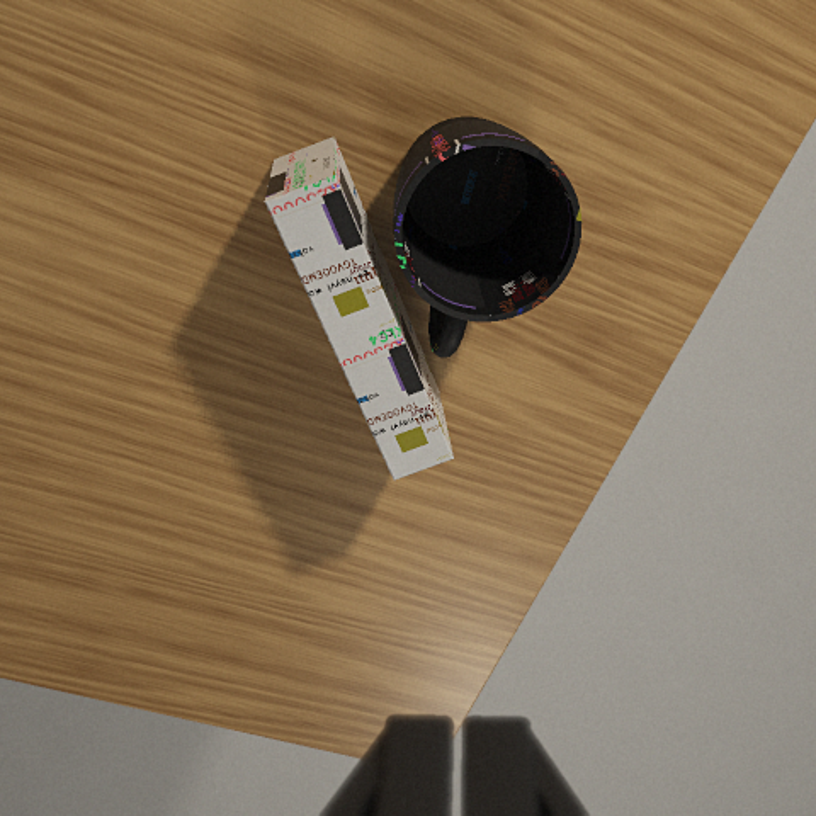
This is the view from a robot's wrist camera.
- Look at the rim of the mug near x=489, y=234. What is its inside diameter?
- About 7.2 centimetres
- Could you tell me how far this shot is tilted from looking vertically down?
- About 28°
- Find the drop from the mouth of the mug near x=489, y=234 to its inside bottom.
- About 7.6 centimetres
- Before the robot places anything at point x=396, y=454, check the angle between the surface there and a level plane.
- About 0°
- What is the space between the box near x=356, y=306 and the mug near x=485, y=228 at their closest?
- About 0.8 centimetres
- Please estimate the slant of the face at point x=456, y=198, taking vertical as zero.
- About 90°
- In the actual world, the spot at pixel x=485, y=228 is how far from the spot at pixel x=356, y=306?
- About 9.6 centimetres
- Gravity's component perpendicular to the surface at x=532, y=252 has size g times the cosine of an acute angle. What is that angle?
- About 85°
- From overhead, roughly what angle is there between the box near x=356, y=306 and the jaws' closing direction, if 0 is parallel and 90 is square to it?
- About 70°
